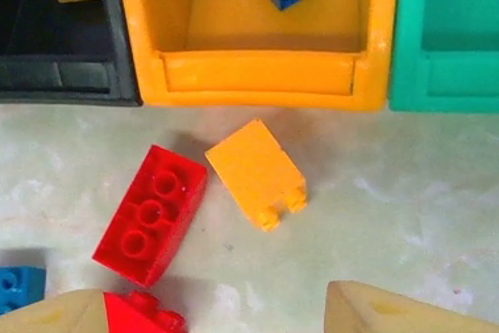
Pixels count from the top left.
Operator: If I drag the long red brick at (153, 212) straight away from the loose yellow brick at (257, 173), which way does it move in the image, left or right?
[a] left
[b] right
Robot: a
Operator: Measured horizontally, which is nearer the left border of the photo: the loose yellow brick at (257, 173) or the small red brick at (142, 329)?
[a] the loose yellow brick
[b] the small red brick
Robot: b
Operator: To keep the small red brick at (142, 329) in the shot while discarding one half, left or right, which half goes?
[a] right
[b] left
Robot: a
